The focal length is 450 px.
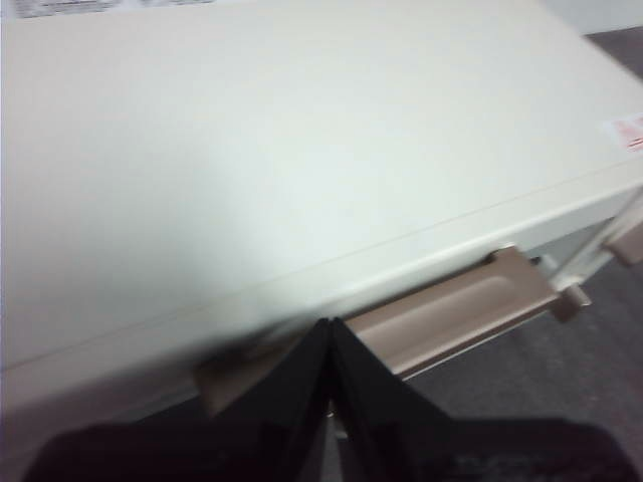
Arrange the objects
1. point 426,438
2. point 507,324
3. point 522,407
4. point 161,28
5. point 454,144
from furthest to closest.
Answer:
point 522,407
point 161,28
point 454,144
point 507,324
point 426,438

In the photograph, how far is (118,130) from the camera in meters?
0.175

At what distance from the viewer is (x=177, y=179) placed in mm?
165

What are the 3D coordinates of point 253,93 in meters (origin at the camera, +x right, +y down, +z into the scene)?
(-0.033, -0.065, 0.201)

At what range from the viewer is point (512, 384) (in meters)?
0.363

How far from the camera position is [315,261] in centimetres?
15.2

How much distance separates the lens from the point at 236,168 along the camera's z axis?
0.172m

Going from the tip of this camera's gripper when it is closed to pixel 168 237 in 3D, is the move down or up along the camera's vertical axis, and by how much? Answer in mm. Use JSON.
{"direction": "up", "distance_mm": 31}

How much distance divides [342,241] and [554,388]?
29.6 centimetres

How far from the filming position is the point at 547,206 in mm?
185

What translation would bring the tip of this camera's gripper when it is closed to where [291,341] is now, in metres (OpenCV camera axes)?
(-0.013, 0.004, 0.028)

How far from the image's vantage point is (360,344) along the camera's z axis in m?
0.111

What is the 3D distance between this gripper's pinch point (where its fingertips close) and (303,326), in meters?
0.027

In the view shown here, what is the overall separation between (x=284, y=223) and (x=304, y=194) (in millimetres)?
16

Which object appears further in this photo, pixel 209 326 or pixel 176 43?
pixel 176 43

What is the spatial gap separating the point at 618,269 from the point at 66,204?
0.481 m

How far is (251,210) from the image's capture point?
161mm

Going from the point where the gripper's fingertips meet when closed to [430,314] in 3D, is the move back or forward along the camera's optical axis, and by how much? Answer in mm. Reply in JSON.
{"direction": "forward", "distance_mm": 39}

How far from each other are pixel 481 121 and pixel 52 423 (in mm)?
201

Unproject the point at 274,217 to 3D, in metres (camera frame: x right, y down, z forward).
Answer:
(-0.019, -0.009, 0.161)

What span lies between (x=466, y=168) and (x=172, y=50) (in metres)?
0.143

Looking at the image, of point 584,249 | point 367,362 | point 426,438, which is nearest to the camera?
point 426,438

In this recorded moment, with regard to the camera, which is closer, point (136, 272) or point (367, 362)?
point (367, 362)

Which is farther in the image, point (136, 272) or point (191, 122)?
point (191, 122)

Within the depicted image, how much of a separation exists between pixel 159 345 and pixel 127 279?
0.025 m

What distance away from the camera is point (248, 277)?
14.5 cm

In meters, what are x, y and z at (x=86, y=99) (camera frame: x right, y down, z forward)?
(-0.097, -0.057, 0.183)
